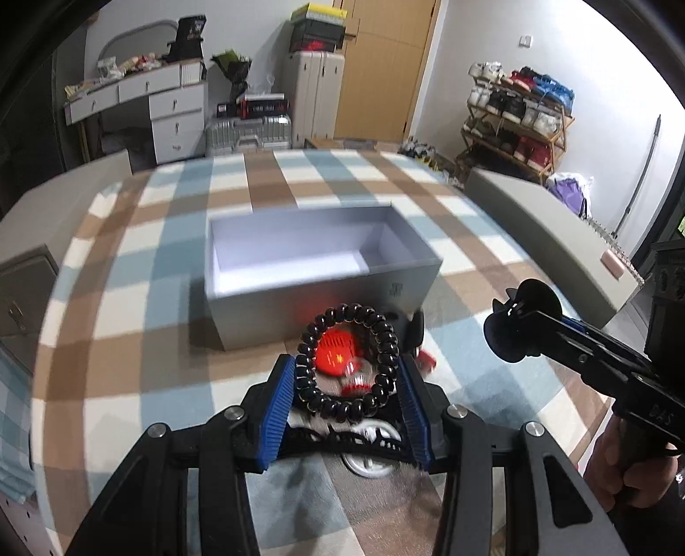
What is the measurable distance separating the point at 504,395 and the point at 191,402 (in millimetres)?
259

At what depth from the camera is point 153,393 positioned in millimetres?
153

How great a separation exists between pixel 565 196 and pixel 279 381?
1.478m

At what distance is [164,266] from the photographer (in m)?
0.248

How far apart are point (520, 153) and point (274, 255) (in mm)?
1504

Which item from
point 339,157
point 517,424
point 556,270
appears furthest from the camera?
point 339,157

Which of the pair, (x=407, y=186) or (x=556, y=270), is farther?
(x=407, y=186)

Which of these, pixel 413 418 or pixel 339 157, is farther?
pixel 339 157

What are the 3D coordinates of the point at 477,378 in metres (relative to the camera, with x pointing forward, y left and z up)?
(0.205, -0.119, -0.087)

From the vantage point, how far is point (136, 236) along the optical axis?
0.277 metres

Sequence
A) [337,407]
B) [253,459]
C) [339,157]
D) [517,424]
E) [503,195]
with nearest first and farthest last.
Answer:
[253,459]
[337,407]
[517,424]
[503,195]
[339,157]

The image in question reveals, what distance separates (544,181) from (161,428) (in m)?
1.637

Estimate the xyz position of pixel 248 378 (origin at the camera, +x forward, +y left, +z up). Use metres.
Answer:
(0.181, 0.070, -0.073)

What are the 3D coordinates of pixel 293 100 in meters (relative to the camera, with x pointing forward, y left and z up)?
(1.350, 0.293, 1.073)

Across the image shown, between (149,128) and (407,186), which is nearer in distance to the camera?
(407,186)

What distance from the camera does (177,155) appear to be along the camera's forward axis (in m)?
1.308

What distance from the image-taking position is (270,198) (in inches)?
14.64

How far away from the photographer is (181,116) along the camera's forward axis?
1155 millimetres

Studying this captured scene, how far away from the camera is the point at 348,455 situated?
14.7 cm

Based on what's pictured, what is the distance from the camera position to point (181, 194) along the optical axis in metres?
0.362

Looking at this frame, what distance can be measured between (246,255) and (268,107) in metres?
1.298

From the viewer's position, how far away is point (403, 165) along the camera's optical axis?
566 mm

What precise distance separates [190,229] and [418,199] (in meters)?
0.358
